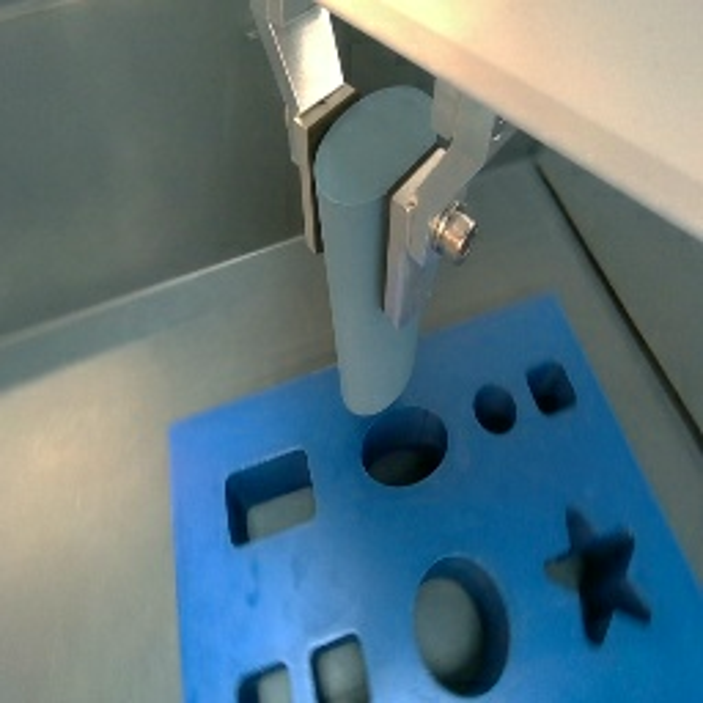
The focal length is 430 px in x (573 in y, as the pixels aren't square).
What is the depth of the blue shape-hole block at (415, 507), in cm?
20.9
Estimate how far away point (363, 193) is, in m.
0.114
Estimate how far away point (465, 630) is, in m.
0.228
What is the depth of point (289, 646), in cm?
18.6
